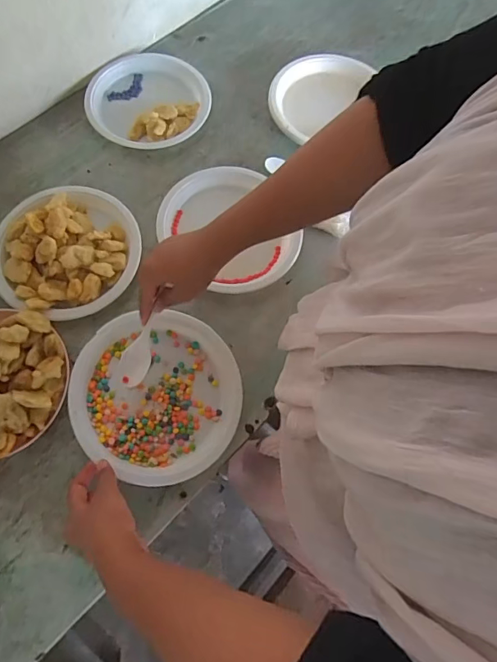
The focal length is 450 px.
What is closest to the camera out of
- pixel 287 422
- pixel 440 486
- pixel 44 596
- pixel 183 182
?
pixel 440 486

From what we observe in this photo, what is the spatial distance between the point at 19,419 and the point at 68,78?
0.527 m

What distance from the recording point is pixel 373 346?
231mm

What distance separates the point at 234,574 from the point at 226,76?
3.865 ft

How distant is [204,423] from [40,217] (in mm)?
357

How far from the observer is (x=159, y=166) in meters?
0.671

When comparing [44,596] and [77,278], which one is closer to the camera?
[44,596]

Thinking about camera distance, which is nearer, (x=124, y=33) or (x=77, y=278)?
(x=77, y=278)

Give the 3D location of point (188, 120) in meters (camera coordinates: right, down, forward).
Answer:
(-0.103, -0.351, 0.694)

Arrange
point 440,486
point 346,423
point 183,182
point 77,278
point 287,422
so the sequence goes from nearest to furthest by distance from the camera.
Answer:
point 440,486 → point 346,423 → point 287,422 → point 77,278 → point 183,182

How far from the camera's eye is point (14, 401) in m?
0.508

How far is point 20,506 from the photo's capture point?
20.32 inches

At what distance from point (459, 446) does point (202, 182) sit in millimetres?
562

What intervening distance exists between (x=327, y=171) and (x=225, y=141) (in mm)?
365

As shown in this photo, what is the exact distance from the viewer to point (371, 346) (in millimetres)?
233

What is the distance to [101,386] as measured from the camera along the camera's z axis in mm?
562

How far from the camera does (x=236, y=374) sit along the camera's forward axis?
0.587m

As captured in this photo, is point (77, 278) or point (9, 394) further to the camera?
point (77, 278)

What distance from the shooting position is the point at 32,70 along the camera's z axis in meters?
0.576

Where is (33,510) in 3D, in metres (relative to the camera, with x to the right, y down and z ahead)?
(-0.249, 0.199, 0.517)

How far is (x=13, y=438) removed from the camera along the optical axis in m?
0.509

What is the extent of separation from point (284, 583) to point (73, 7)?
90.5 cm

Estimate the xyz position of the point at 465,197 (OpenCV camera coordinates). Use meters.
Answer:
(0.094, -0.062, 0.210)
